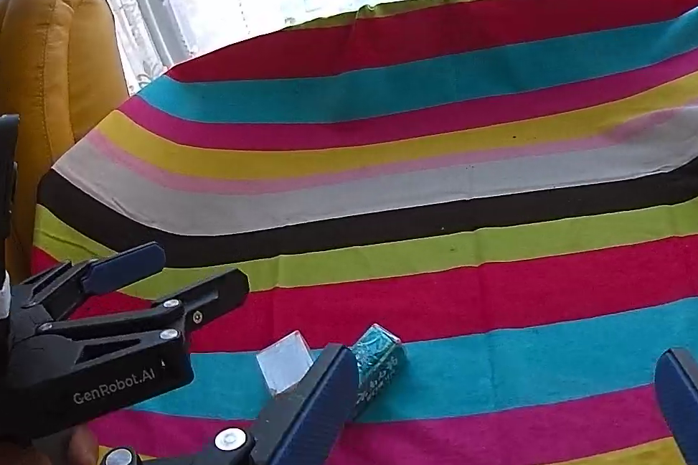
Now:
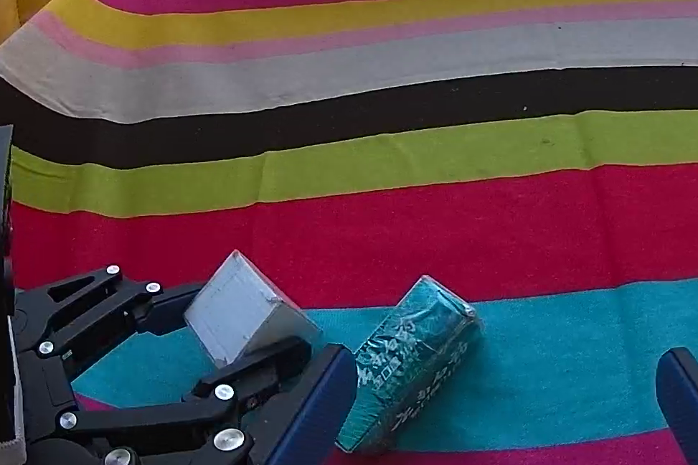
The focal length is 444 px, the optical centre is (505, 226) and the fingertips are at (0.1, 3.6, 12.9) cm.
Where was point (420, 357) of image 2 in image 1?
[372, 363]
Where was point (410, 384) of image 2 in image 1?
[366, 378]
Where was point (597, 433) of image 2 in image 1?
[471, 410]
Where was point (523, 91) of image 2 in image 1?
[443, 216]
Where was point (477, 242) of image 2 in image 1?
[407, 309]
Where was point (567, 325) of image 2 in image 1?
[455, 353]
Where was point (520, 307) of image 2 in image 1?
[429, 344]
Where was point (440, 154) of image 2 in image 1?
[388, 259]
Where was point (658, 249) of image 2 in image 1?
[515, 309]
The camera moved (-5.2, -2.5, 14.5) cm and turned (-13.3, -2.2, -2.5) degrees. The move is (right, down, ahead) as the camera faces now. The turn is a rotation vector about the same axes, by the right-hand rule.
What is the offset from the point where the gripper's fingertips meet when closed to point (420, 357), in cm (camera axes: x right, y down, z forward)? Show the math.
Same point in image 1: (372, 363)
Lens distortion: too large to triangulate
Depth ~ 14.7 cm
Right of the camera ~ -2.9 cm
Down from the camera ~ 4.5 cm
From the fingertips = (right, down, depth) - fingertips = (-2.9, 4.5, 14.7) - (0.1, 3.6, 12.9) = (-3.0, 0.9, 1.8) cm
Would closing now pinch that exact spot? maybe
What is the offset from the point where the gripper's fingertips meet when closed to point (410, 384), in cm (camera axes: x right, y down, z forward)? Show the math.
Same point in image 1: (366, 378)
Lens distortion: too large to triangulate
Depth ~ 14.4 cm
Right of the camera ~ -3.3 cm
Down from the camera ~ 5.5 cm
From the fingertips = (right, down, depth) - fingertips = (-3.3, 5.5, 14.4) - (0.1, 3.6, 12.9) = (-3.4, 1.9, 1.5) cm
Would closing now pinch that exact spot? no
